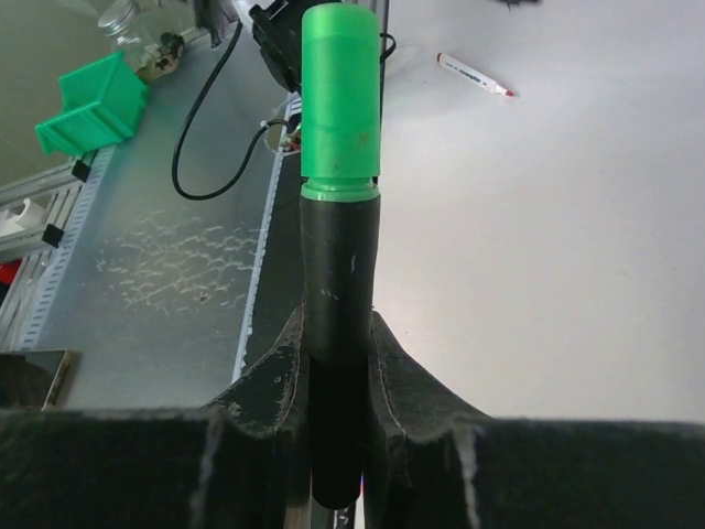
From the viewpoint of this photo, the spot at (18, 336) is 0.63 metres away.
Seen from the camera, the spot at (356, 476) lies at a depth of 0.11 metres.
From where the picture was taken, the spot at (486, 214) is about 0.41 metres away.
